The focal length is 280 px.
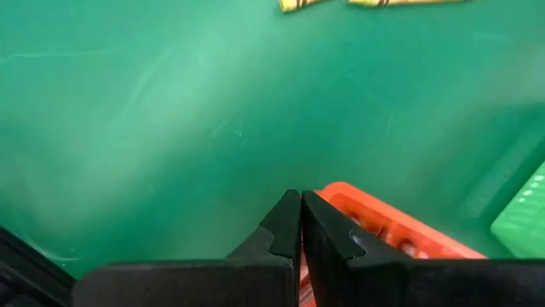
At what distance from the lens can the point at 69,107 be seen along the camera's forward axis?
0.133m

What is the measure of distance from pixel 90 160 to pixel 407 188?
18.6 cm

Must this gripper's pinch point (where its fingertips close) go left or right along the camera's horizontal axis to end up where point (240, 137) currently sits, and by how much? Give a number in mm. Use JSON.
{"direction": "left", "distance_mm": 29}

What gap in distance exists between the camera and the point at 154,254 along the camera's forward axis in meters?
0.152

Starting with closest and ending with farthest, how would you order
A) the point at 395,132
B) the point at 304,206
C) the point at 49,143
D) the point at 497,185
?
the point at 304,206
the point at 49,143
the point at 395,132
the point at 497,185

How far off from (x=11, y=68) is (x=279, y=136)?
132mm

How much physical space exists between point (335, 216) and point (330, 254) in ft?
0.052

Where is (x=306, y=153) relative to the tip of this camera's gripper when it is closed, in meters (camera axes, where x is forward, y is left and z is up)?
(0.053, -0.008, 0.020)

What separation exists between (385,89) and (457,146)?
6.8 cm

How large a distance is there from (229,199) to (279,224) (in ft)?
0.282

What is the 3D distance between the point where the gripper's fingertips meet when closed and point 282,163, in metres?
0.053

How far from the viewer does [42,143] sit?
5.24 inches

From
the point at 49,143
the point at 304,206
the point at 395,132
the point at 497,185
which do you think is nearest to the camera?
the point at 304,206

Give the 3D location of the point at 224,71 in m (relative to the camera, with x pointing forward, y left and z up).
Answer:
(0.146, 0.027, 0.045)

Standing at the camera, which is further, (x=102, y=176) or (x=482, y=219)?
(x=482, y=219)

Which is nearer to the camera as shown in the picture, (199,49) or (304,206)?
(304,206)

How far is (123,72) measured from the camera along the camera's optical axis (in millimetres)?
137

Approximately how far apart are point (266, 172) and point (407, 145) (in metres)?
0.093

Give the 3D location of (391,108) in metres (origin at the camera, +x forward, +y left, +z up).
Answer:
(0.170, -0.072, 0.029)

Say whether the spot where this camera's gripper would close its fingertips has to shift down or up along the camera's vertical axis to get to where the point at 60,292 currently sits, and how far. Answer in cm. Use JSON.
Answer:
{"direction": "down", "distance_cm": 4.7}

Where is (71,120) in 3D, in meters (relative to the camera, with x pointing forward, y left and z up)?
(0.134, 0.100, 0.017)

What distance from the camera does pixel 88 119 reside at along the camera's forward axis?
13.6 centimetres

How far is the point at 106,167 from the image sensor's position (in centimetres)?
14.1

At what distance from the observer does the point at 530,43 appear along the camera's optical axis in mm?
187

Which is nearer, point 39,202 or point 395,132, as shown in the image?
point 39,202

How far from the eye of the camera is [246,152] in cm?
15.5

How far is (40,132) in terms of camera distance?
132 mm
